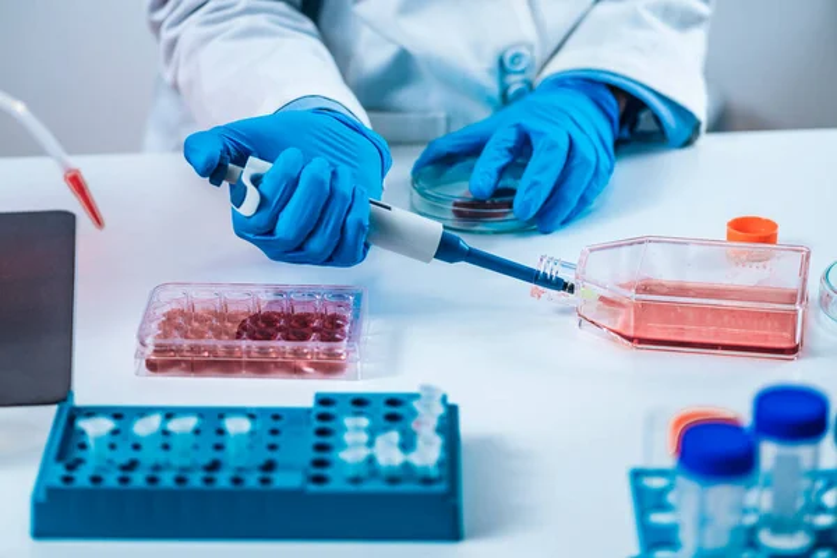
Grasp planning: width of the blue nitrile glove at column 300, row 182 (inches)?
3.6 in

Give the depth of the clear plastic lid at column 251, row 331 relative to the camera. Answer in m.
0.919 m

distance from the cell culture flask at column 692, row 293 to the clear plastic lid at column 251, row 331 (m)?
0.247 m

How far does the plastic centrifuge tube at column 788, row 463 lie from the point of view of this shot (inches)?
28.3 in

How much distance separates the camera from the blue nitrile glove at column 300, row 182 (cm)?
96.0 cm

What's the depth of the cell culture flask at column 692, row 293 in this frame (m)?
0.941 m

